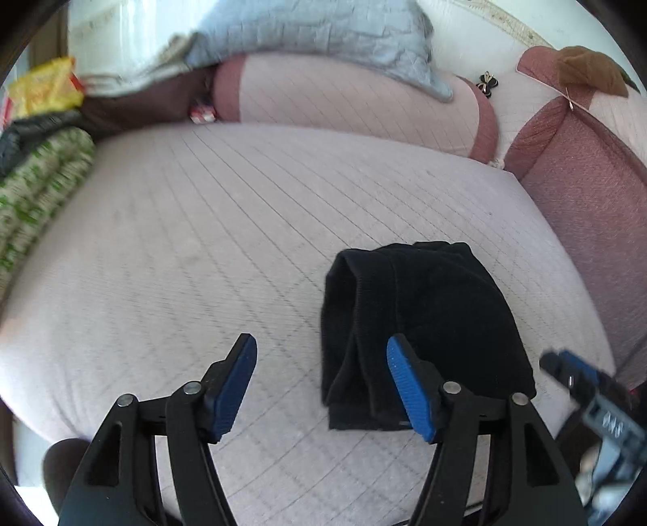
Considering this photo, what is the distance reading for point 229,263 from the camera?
0.247 metres

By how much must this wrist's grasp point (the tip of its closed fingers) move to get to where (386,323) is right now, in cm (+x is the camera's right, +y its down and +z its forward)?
(4.5, 0.1, 3.7)

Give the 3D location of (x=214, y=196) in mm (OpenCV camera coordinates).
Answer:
(-149, -104, 310)

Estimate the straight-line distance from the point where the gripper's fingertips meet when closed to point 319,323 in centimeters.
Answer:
9.0

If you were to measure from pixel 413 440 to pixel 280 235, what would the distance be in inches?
9.79

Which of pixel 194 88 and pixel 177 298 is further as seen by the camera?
pixel 194 88

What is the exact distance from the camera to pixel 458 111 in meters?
0.466

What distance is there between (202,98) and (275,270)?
1.891 ft

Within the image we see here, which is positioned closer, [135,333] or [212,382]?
[212,382]

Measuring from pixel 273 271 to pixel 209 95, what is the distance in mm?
567

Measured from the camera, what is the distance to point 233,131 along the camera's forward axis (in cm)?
45.2

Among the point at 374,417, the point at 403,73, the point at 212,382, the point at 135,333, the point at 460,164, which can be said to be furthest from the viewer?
the point at 460,164

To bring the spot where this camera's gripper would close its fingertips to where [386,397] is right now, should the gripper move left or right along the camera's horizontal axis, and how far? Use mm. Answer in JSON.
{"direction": "right", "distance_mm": 42}

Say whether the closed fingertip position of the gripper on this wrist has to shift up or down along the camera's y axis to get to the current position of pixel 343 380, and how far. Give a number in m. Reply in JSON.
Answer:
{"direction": "down", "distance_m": 0.036}

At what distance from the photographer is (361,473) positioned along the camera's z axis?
0.469 ft

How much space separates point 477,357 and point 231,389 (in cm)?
17.0

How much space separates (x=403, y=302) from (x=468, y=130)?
600mm

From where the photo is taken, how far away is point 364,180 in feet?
1.219

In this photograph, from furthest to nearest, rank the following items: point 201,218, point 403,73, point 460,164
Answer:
point 460,164, point 403,73, point 201,218

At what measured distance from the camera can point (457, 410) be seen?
0.196 feet

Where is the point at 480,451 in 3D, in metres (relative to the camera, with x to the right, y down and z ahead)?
(0.148, 0.168, 0.152)

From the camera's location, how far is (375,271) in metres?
0.180

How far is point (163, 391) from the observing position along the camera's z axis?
6.19 inches

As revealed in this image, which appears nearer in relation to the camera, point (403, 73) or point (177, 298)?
point (177, 298)

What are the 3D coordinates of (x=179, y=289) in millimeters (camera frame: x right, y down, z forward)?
(-143, 17, 220)

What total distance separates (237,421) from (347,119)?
1.980 ft

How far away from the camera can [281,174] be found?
0.355m
